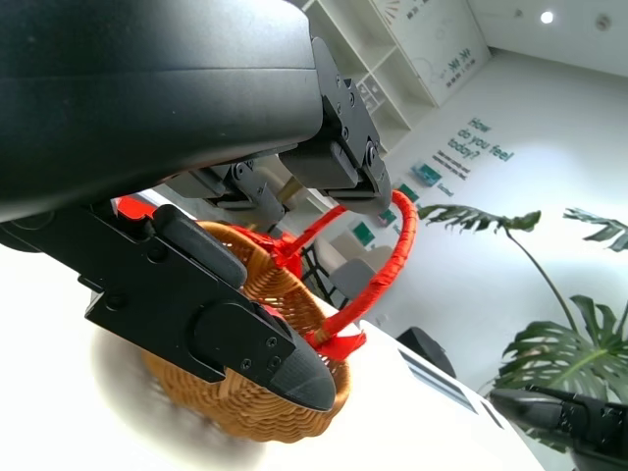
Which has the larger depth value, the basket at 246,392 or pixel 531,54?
pixel 531,54

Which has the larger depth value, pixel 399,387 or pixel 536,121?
pixel 536,121

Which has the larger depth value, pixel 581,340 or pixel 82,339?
pixel 581,340

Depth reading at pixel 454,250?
about 306 cm

